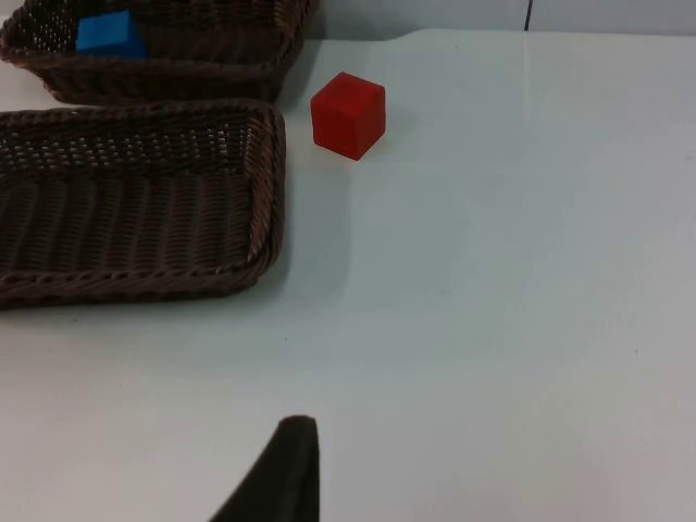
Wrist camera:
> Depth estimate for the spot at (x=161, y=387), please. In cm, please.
45.0
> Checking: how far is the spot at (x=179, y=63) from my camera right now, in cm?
58.5
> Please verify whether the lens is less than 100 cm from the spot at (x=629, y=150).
yes
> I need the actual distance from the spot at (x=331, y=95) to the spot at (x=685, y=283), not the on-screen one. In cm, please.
31.9
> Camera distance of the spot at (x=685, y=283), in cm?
48.5
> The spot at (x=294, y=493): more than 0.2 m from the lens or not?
no
